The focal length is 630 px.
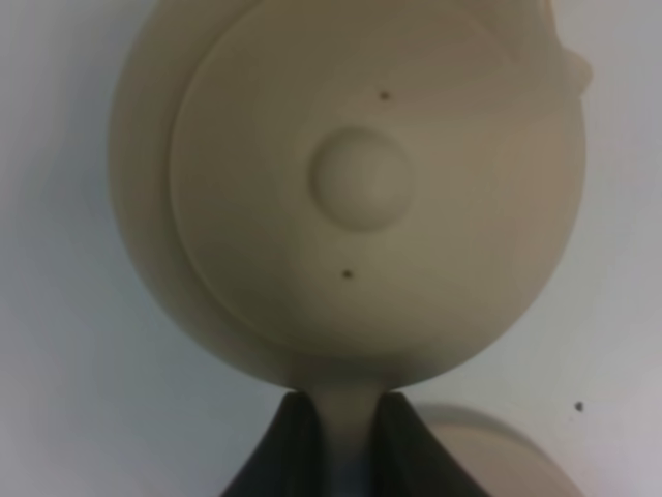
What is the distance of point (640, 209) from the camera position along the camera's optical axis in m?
0.214

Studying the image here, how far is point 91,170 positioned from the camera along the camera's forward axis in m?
0.244

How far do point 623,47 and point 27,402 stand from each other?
0.846 feet

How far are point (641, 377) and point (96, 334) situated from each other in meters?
0.201

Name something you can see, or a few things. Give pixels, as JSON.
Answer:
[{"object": "small bump", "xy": [574, 70]}]

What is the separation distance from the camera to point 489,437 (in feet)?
0.738

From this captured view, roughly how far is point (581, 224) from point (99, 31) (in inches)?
7.50

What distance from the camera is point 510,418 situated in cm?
22.4

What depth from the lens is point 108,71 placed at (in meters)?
0.240

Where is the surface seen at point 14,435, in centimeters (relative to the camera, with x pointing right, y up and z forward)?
(-13.0, -7.4, 25.5)

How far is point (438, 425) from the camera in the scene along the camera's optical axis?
0.746ft

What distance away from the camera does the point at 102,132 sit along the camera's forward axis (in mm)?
243

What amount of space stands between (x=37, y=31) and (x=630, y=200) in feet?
0.747

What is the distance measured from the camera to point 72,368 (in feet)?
0.819

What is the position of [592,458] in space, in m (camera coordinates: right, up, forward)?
(0.089, -0.071, 0.220)
